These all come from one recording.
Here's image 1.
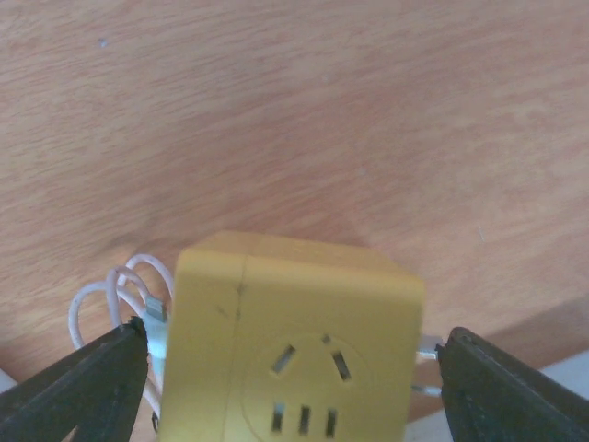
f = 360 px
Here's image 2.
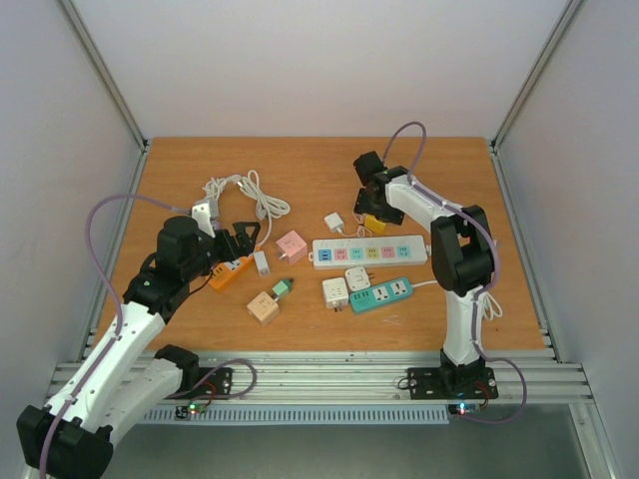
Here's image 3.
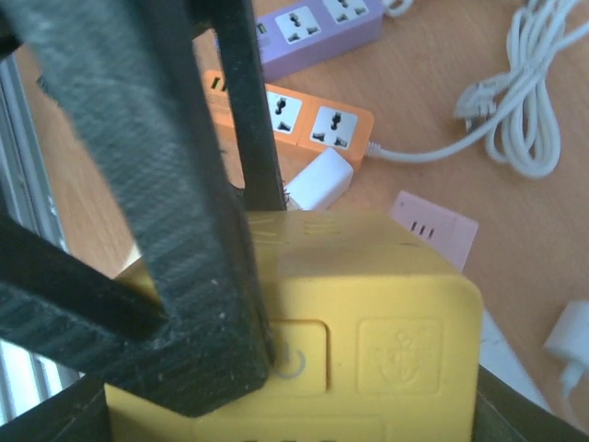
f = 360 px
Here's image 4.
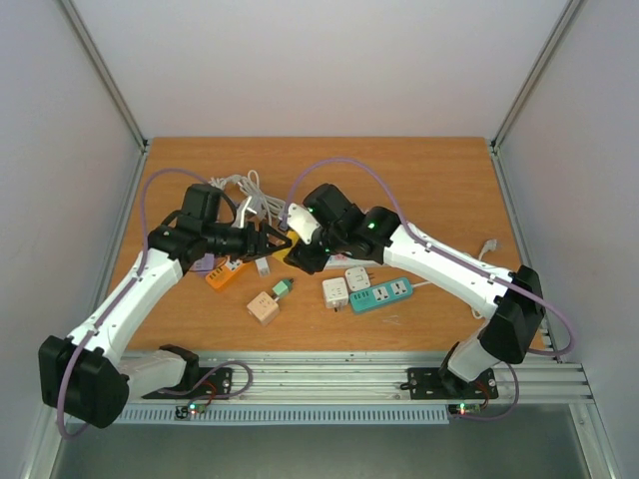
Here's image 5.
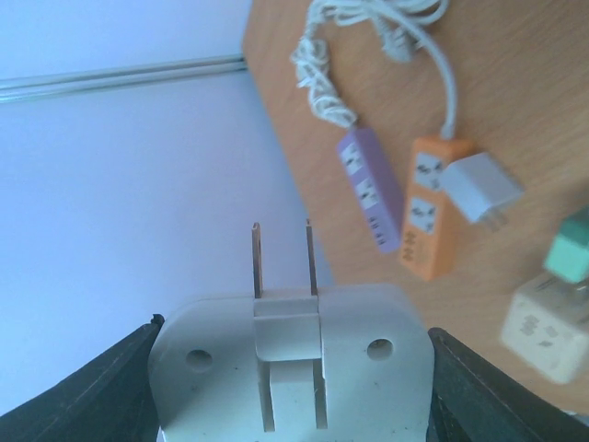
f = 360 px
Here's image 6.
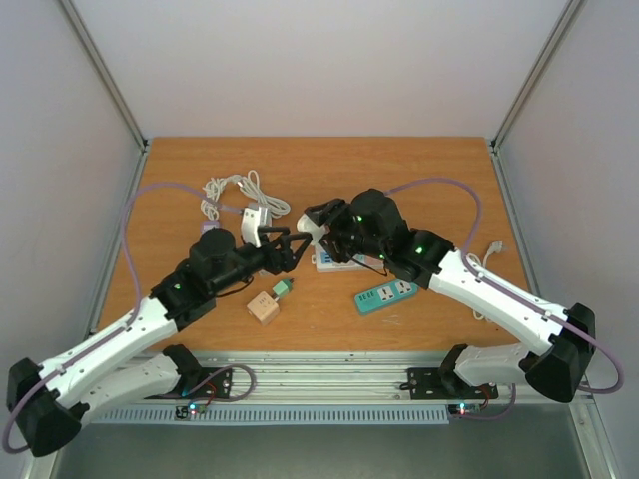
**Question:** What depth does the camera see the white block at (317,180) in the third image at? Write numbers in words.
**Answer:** twenty-seven centimetres

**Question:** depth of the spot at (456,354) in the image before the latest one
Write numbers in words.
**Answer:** eight centimetres

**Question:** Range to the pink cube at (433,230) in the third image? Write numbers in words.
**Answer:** twenty-five centimetres

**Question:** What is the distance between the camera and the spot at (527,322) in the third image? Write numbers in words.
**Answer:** twenty-nine centimetres

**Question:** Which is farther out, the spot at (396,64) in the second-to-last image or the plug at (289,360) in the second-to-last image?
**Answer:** the spot at (396,64) in the second-to-last image

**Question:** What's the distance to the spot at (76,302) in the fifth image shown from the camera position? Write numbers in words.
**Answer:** fifty-nine centimetres

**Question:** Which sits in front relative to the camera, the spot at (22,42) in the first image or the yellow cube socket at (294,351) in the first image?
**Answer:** the yellow cube socket at (294,351) in the first image

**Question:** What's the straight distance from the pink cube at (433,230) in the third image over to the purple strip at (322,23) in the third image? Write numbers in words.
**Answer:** twenty-two centimetres

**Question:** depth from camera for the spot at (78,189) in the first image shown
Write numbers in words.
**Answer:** fourteen centimetres

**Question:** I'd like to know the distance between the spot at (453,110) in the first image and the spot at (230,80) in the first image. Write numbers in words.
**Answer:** nine centimetres

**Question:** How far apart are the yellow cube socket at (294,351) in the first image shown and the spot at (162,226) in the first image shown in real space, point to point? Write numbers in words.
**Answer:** eight centimetres

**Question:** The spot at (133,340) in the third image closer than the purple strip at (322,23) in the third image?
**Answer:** yes

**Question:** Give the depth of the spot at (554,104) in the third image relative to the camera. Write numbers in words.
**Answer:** thirty-four centimetres

